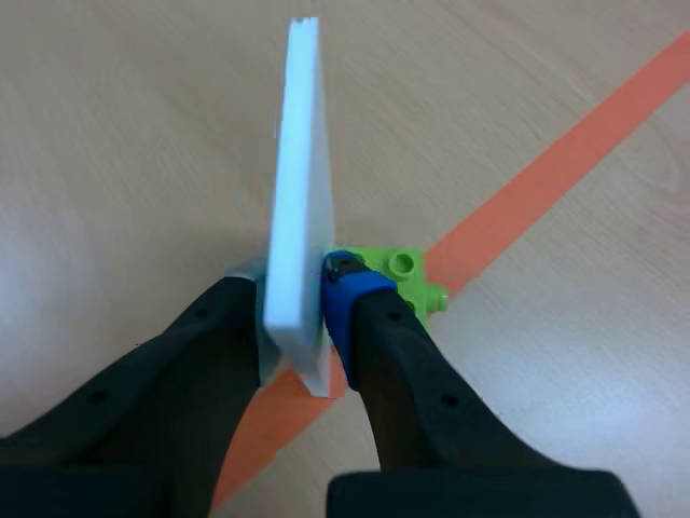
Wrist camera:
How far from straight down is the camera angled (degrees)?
22

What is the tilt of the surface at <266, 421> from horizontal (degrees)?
1

